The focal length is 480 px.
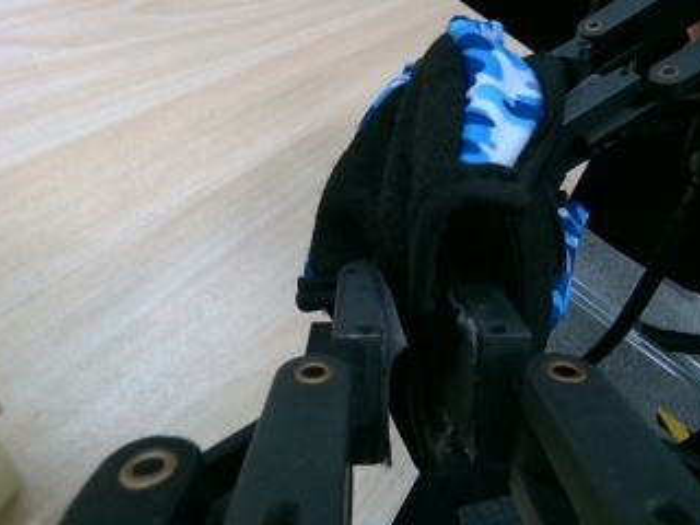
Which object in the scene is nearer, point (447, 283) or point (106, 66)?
point (447, 283)

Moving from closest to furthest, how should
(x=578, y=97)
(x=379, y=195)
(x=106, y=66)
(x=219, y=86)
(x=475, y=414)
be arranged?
1. (x=475, y=414)
2. (x=379, y=195)
3. (x=578, y=97)
4. (x=106, y=66)
5. (x=219, y=86)

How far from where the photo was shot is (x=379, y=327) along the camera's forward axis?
0.078 m

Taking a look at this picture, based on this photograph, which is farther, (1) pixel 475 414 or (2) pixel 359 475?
(2) pixel 359 475

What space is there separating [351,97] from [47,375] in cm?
21.9

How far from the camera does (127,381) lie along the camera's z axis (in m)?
0.155

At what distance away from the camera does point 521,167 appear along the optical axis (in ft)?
0.282

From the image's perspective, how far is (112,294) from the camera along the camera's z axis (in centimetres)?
17.1

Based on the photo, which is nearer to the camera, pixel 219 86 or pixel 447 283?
pixel 447 283

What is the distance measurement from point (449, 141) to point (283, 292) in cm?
12.0

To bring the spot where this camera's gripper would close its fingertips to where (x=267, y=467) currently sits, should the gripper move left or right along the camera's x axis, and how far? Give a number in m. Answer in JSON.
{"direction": "left", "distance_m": 0.024}

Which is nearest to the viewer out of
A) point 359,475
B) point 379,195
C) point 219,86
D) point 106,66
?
point 379,195

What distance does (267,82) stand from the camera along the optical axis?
27.4 centimetres

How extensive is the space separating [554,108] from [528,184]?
2.1cm

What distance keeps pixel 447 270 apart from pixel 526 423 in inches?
1.27

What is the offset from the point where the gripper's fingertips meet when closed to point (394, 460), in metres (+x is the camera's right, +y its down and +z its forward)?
(0.001, 0.063, 0.054)

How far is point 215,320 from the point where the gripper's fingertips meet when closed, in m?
0.092

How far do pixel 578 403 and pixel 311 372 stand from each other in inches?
1.47

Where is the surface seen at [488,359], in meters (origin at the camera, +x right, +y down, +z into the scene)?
(0.022, 0.015, 0.073)

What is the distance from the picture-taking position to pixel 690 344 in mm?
1391

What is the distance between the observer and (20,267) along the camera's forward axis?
16.5 cm

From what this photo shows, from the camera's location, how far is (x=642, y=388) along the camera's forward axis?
1.307 metres

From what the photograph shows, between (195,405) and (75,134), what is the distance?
5.15 inches

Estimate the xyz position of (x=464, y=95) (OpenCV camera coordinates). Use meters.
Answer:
(0.023, -0.033, 0.092)

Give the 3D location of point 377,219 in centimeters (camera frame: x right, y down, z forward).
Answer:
(0.6, -0.9, 10.4)

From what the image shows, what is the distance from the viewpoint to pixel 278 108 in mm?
263

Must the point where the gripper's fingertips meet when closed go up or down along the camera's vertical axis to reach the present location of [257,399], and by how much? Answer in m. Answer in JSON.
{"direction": "down", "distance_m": 0.039}
